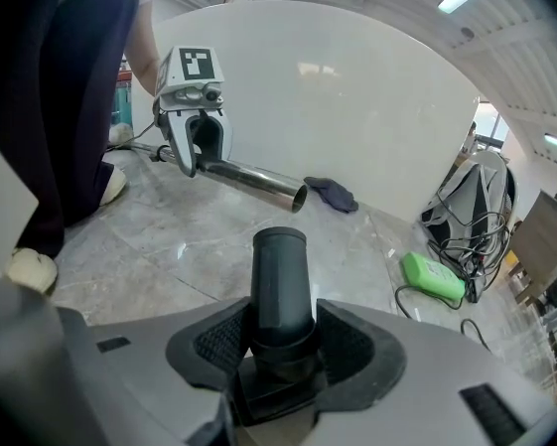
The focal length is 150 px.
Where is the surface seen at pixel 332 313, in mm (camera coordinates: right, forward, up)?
(31, 77, -53)

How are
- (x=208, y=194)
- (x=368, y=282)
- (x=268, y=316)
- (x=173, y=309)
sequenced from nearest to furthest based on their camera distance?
(x=268, y=316), (x=173, y=309), (x=368, y=282), (x=208, y=194)

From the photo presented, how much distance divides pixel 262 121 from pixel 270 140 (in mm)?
66

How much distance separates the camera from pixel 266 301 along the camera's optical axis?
8.5cm

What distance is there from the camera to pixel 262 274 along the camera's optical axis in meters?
0.09

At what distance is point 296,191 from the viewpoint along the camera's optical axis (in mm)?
147

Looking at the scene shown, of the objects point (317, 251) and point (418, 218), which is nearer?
point (317, 251)

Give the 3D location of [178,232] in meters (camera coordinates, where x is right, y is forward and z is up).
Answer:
(-0.171, 0.231, -0.017)

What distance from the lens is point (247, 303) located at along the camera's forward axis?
9.1 cm

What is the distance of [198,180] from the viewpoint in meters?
0.37

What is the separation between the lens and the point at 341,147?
16.33 inches

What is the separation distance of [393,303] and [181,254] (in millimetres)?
356

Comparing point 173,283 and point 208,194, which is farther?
point 208,194

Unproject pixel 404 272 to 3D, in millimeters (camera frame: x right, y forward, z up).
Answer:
(276, 261, -110)

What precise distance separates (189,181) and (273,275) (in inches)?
15.22

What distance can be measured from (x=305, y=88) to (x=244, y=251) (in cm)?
45.9

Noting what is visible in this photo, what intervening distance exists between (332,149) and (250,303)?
0.47 metres

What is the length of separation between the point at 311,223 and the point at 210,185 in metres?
0.27

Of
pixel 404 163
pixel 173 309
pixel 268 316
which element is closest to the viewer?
pixel 268 316

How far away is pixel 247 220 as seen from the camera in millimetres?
294

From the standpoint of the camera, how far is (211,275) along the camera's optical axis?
19.0cm

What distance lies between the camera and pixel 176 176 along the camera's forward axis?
1.214 ft

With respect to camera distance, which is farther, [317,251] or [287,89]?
[287,89]
